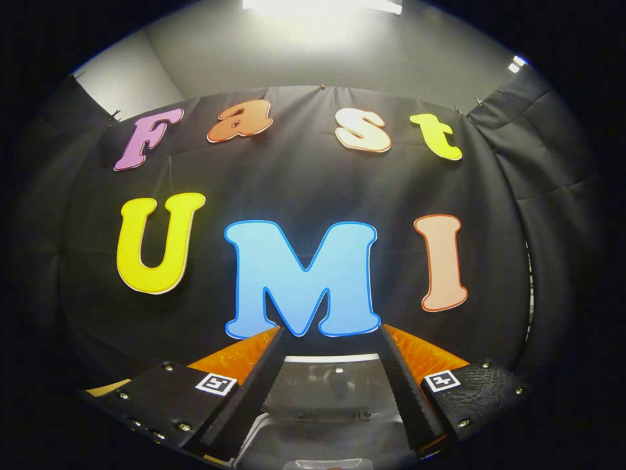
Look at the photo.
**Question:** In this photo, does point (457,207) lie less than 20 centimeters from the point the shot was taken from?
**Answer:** No

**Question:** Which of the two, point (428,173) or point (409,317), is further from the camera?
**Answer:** point (428,173)

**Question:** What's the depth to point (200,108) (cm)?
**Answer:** 52.2

